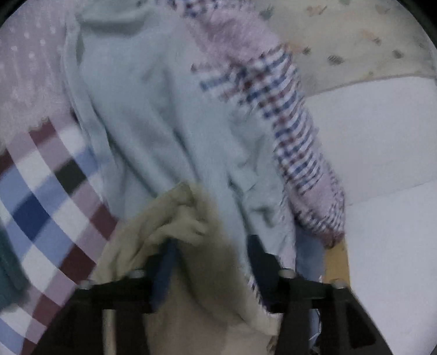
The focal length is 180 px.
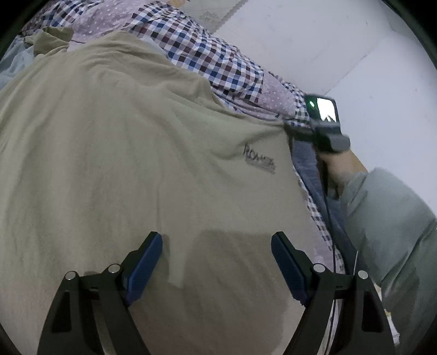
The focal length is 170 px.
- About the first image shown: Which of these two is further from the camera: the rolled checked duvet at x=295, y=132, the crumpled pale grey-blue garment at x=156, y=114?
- The rolled checked duvet, I'd say.
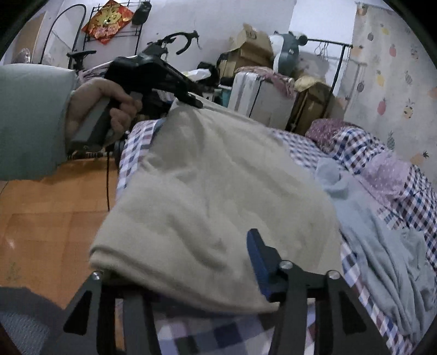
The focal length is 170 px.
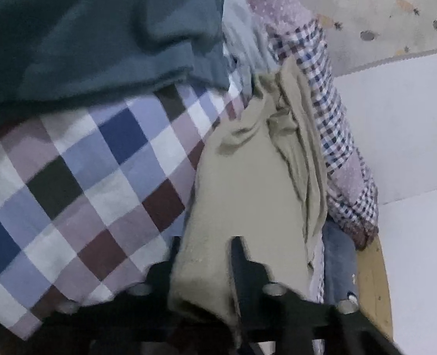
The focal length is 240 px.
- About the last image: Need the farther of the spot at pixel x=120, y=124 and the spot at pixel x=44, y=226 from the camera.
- I think the spot at pixel x=120, y=124.
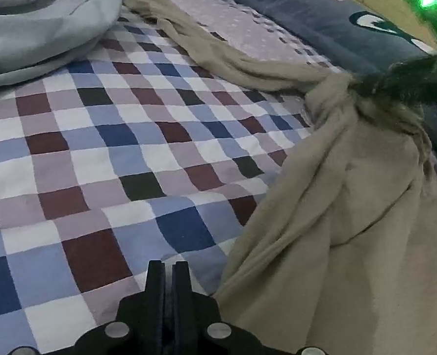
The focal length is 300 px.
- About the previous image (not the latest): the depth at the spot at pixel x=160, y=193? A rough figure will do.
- 144 mm or so.
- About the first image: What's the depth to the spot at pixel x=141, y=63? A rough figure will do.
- About 175 mm.
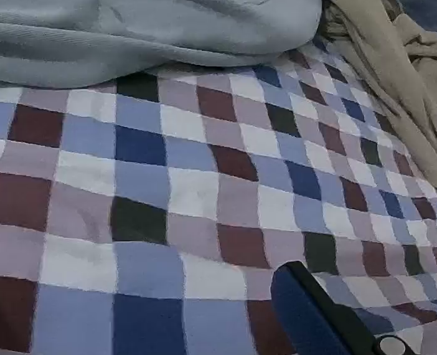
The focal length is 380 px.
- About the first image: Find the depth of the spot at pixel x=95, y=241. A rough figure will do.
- Roughly 110 mm from the viewpoint.
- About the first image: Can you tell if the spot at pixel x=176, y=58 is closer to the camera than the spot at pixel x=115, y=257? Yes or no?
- No.
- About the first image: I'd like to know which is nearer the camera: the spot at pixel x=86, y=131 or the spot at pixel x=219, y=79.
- The spot at pixel x=86, y=131, I think.
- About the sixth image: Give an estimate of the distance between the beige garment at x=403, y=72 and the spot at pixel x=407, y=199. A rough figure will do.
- About 139 mm.
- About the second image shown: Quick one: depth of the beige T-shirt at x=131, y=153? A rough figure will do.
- I'd estimate 145 mm.
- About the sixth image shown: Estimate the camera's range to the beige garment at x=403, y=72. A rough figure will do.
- Approximately 353 mm.
